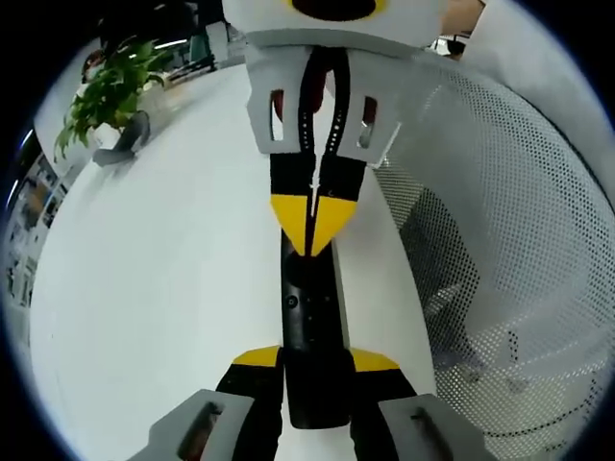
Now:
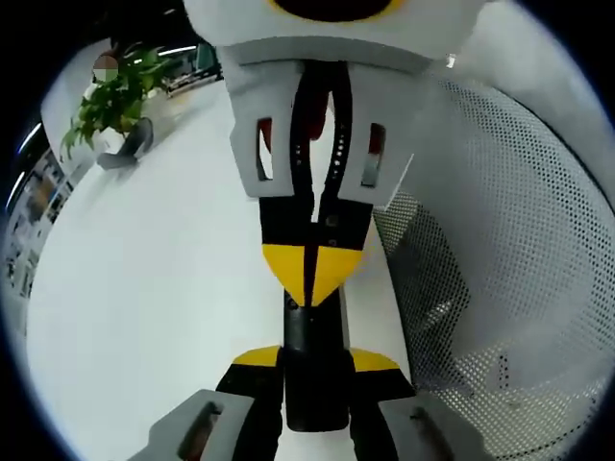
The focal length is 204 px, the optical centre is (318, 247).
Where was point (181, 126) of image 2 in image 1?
[177, 119]
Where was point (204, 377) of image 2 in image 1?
hidden
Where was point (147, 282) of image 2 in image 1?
[152, 279]
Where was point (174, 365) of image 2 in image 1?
[187, 364]
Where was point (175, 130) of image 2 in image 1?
[171, 123]
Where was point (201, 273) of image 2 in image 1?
[210, 266]
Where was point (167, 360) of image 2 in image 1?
[179, 359]
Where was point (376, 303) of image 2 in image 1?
[390, 289]
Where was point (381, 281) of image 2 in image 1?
[394, 269]
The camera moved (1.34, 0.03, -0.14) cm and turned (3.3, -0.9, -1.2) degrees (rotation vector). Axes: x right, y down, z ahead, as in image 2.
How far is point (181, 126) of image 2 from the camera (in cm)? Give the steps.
In image 1: (177, 119)
Lens distortion: too large to triangulate
Depth ≈ 38.5 cm
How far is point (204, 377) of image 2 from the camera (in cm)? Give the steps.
In image 1: hidden, so can't triangulate
Depth ≈ 11.0 cm
